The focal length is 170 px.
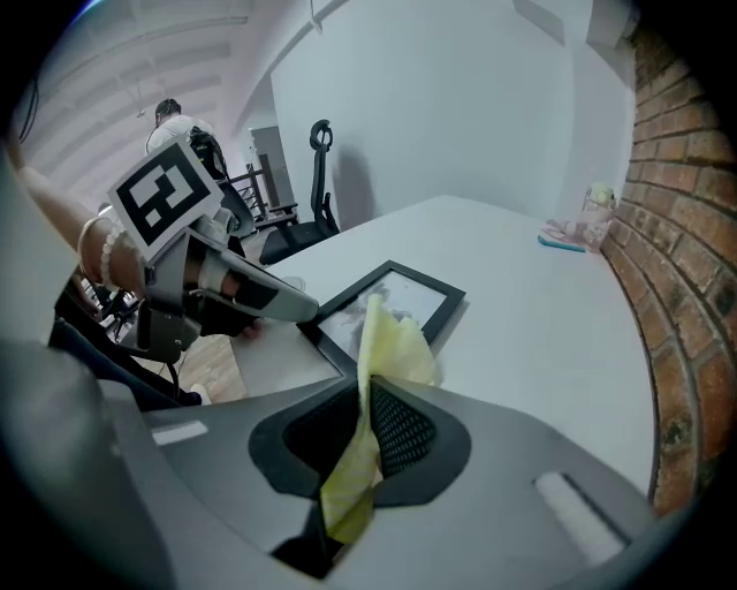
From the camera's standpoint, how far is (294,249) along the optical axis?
1000mm

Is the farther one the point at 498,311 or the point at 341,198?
the point at 341,198

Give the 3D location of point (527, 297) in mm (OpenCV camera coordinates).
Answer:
(215, 9, 182)

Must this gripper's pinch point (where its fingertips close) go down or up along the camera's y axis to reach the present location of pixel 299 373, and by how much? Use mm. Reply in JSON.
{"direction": "down", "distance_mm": 21}

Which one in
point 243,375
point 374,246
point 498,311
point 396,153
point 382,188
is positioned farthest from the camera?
point 382,188

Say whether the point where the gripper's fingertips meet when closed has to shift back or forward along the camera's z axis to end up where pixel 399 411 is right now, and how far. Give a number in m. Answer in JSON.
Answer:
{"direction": "back", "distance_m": 0.034}

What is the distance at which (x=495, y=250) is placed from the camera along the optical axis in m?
0.28

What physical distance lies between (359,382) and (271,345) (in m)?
0.12

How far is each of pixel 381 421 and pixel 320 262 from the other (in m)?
0.25

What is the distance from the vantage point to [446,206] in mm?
485

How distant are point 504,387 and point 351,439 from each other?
12.9 cm

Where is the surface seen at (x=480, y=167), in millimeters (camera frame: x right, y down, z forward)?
(466, -504, 544)

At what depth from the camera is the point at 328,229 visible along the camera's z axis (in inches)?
41.56

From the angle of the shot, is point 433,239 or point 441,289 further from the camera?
point 433,239

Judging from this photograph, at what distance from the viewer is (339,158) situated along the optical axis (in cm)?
110.6

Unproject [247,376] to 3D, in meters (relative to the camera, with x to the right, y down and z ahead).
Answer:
(-0.115, 0.082, 0.138)

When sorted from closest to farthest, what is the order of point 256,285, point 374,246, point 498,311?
point 256,285 → point 498,311 → point 374,246

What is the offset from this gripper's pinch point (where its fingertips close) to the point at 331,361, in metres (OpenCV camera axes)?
(-0.022, 0.005, 0.030)

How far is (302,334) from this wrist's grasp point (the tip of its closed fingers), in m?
0.09

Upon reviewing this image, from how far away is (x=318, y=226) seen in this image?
1026 mm

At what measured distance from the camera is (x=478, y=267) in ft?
0.78

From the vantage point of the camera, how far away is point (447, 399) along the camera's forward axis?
70mm

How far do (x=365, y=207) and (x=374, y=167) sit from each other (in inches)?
11.64

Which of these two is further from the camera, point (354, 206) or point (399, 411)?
point (354, 206)

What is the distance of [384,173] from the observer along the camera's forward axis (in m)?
0.93

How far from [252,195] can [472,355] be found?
3.96 m

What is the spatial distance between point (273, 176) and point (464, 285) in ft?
11.68
